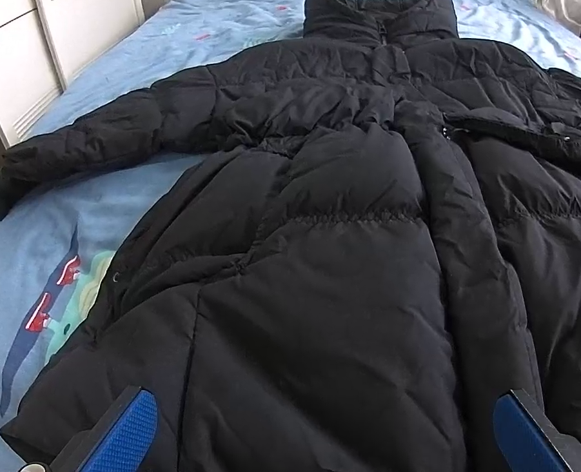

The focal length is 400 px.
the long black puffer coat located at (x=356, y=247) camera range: 0.247 metres
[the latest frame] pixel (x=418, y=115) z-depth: 0.376 metres
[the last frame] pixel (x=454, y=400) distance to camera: 0.180 metres
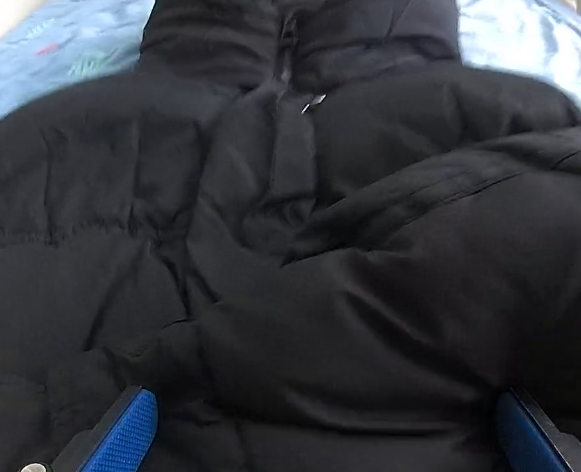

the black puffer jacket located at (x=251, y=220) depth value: 0.183 metres
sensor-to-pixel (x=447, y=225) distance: 0.092 metres
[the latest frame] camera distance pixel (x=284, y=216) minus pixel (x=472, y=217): 0.094 metres
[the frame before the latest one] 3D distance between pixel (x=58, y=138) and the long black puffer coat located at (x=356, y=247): 0.429 metres
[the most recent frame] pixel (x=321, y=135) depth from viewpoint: 0.207 metres
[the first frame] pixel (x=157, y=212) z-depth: 0.347 metres
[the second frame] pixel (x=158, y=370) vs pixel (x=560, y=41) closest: pixel (x=158, y=370)
